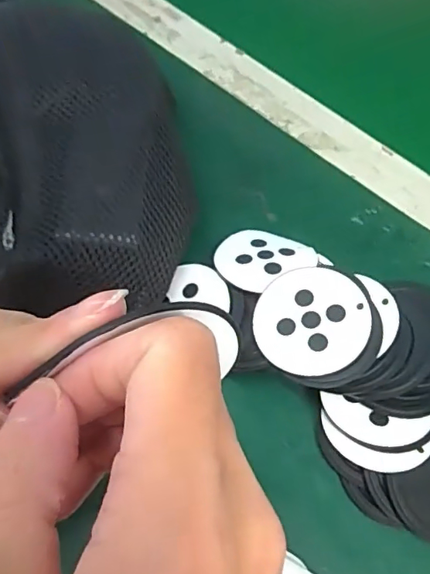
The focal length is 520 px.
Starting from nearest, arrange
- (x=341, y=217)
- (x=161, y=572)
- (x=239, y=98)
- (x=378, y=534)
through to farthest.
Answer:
(x=161, y=572), (x=378, y=534), (x=341, y=217), (x=239, y=98)

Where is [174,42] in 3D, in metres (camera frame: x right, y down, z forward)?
(-0.031, -0.184, 0.424)

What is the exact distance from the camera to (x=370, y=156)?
0.379 meters

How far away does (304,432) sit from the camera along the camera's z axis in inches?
11.25

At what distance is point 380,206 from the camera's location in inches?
14.24

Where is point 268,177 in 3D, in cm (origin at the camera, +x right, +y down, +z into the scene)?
(3.7, -7.3, 36.7)

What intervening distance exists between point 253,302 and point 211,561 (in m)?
0.223

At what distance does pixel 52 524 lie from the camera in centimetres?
8.7

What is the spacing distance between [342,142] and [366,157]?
0.80 inches

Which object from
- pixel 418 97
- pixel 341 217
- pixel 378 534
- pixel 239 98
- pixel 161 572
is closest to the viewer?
pixel 161 572

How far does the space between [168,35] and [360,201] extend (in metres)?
0.201

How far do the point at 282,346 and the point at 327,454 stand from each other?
66mm

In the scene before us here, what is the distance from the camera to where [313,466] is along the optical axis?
281mm

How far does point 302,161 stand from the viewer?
1.234ft

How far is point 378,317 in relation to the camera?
0.283 metres

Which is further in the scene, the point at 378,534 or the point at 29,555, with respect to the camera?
the point at 378,534

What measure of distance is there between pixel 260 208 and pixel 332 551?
21.9 cm

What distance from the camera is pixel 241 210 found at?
0.359 m

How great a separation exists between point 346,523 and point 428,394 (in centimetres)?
8.3

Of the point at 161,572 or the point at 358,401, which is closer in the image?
the point at 161,572

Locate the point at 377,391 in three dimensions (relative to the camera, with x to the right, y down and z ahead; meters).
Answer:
(0.088, 0.057, 0.275)

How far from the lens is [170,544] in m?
0.078

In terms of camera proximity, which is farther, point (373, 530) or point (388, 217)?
point (388, 217)
